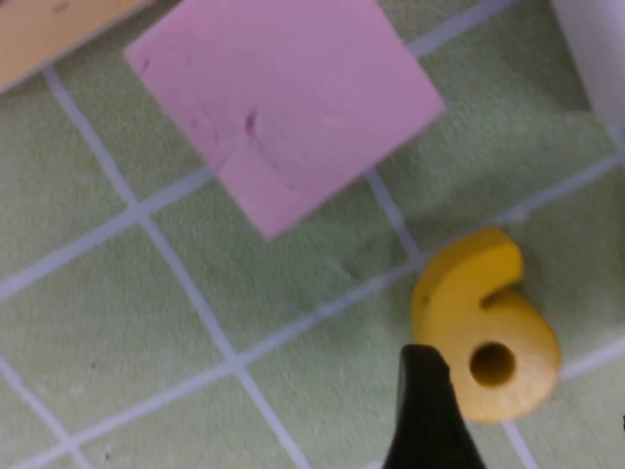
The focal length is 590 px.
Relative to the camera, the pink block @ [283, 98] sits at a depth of 93 mm.
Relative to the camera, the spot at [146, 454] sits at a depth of 150 mm.
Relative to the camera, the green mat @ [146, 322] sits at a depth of 141 mm.
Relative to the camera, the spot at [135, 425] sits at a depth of 148 mm.
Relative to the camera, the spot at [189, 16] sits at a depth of 91 mm.
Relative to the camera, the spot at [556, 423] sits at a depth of 146 mm.
